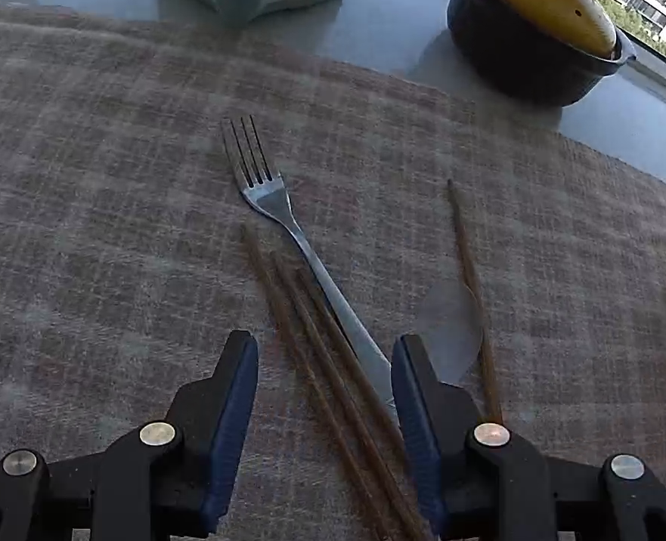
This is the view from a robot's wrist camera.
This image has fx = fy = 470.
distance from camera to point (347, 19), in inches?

Approx. 13.4 inches.

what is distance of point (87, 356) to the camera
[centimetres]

Approx. 17.9 centimetres.

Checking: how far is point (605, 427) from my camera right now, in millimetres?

Approx. 231 millimetres.

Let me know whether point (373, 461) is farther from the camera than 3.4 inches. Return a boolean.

True

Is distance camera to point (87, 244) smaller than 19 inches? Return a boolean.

True

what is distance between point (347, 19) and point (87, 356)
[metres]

Approx. 0.313 metres.

